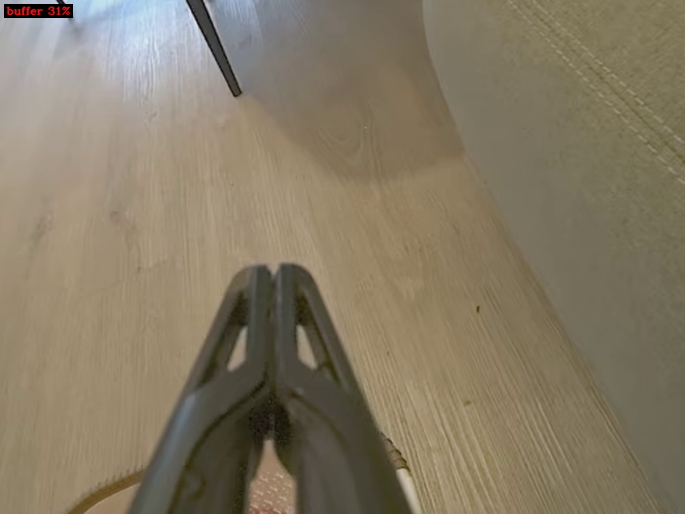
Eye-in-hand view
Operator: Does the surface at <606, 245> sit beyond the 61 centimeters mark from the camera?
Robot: No.
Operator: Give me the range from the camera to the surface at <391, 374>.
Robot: About 63.8 centimeters.
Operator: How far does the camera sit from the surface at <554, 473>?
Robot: About 53.3 centimeters.
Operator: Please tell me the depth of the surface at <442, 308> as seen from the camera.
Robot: About 65.9 centimeters.
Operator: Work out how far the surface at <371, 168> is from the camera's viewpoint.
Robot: About 82.6 centimeters.
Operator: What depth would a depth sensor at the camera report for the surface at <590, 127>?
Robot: About 29.3 centimeters.
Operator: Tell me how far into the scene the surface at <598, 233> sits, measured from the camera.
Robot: About 33.0 centimeters.
